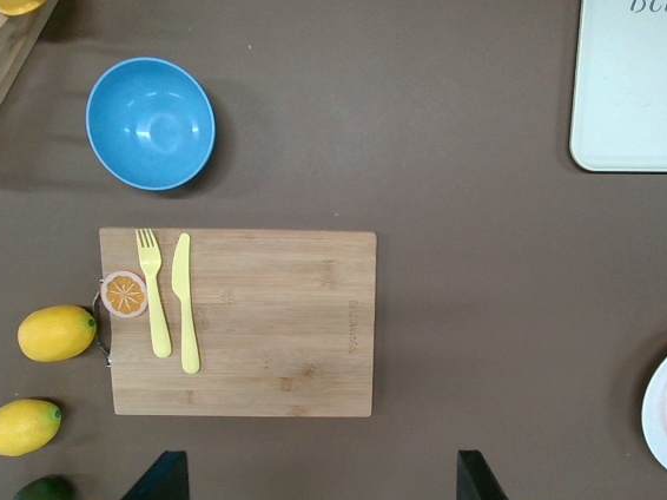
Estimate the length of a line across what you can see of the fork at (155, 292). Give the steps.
True size: about 15.7 cm
Opposite edges: (145, 229), (165, 356)
Size in the image = sqrt((165 - 145)^2 + (356 - 229)^2) = 129 px
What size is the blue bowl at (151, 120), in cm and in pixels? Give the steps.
True size: about 13.5 cm
Opposite edges: (106, 167), (193, 80)
Size in the image = sqrt((193 - 106)^2 + (167 - 80)^2) = 123 px
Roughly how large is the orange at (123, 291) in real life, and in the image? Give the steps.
True size: about 5.5 cm
Opposite edges: (123, 271), (123, 316)
Size in the image = 316 - 271 = 45 px
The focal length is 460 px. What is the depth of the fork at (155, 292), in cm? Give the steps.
Distance = focal length * true size / size in the image = 460 * 15.7 / 129 = 56.0 cm
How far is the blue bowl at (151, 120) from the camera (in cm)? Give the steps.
Distance = focal length * true size / size in the image = 460 * 13.5 / 123 = 50.5 cm
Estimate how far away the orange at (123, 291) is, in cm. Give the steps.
Distance = focal length * true size / size in the image = 460 * 5.5 / 45 = 56.2 cm
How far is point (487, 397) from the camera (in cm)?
60.2
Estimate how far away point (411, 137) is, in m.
0.54
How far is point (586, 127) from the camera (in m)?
0.54
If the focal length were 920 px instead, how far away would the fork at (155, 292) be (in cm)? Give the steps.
Distance = focal length * true size / size in the image = 920 * 15.7 / 129 = 112.0 cm
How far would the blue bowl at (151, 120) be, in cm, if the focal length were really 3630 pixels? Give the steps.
Distance = focal length * true size / size in the image = 3630 * 13.5 / 123 = 398.4 cm
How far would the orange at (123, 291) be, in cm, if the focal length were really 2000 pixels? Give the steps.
Distance = focal length * true size / size in the image = 2000 * 5.5 / 45 = 244.4 cm
